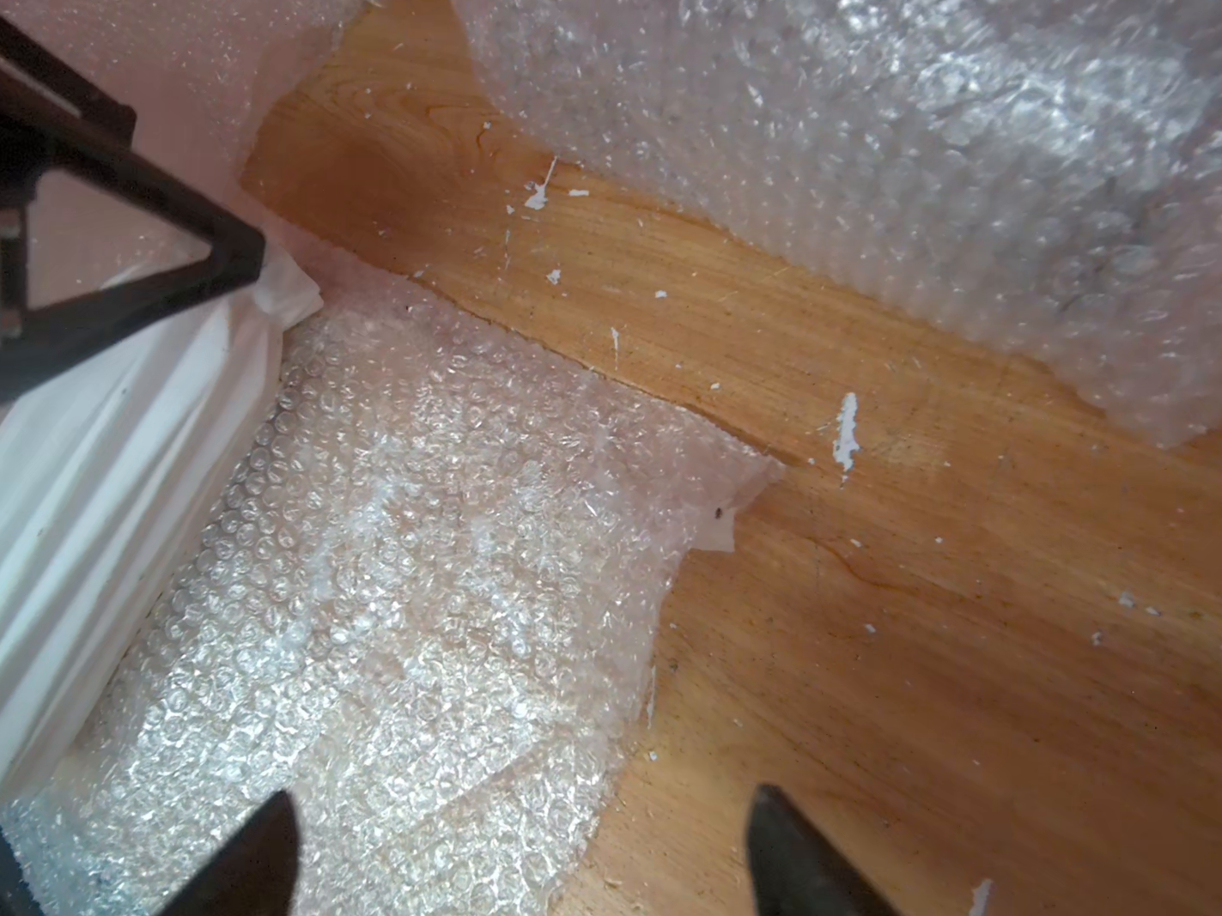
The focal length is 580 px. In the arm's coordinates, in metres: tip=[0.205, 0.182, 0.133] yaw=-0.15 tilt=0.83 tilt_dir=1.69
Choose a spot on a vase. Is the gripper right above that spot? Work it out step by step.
Vase: pixel (58, 540)
Going straight down, the gripper lands at: (624, 757)
Error right in the picture ≈ -0.215 m
Error up in the picture ≈ 0.073 m
Picture right, in the arm's axes = (cos(yaw), sin(yaw)) = (cos(-0.15), sin(-0.15)) = (0.989, -0.149)
Picture up, in the arm's axes = (-sin(yaw), cos(yaw)) = (0.149, 0.989)
Move = error right × picture right + error up × picture up = -0.215 × (0.989, -0.149) + 0.073 × (0.149, 0.989) = (-0.202, 0.104) m
Goal = tip + move = (0.205, 0.182) + (-0.202, 0.104) = (0.003, 0.286) m
Length of the move = √((-0.202)² + 0.104²) = 0.227 m
Lined up (within 0.02 m)? 0.227 ≥ 0.02, so no
